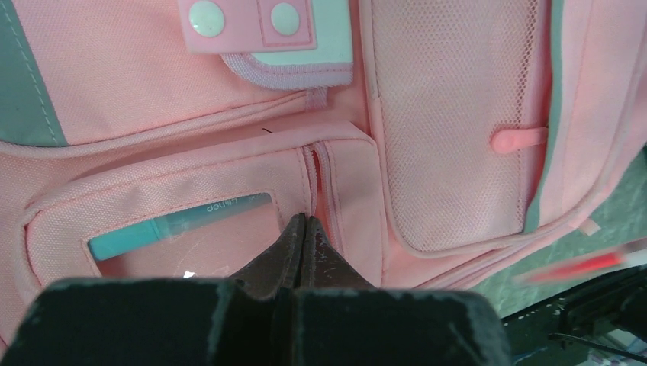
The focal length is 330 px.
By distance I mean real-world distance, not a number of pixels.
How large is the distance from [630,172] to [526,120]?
26.6 cm

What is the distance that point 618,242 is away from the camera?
1.223 feet

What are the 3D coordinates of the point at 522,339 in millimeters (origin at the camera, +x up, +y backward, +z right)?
(-180, -379, 233)

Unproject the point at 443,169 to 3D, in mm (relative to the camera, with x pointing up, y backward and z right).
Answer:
(9, -185, 68)

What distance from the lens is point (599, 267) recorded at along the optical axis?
1.238 feet

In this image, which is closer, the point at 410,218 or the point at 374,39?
the point at 374,39

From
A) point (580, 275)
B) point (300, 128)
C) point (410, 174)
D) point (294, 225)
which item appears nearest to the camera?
point (294, 225)

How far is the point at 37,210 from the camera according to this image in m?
0.13

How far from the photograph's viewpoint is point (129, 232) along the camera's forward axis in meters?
0.15

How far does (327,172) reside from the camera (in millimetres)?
160

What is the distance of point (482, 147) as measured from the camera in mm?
183

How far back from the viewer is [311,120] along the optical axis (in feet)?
0.55

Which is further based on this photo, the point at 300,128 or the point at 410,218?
the point at 410,218

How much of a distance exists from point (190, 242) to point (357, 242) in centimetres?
8.6

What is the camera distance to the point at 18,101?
0.13 m

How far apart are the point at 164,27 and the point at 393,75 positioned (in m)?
0.11

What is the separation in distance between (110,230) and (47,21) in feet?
0.28
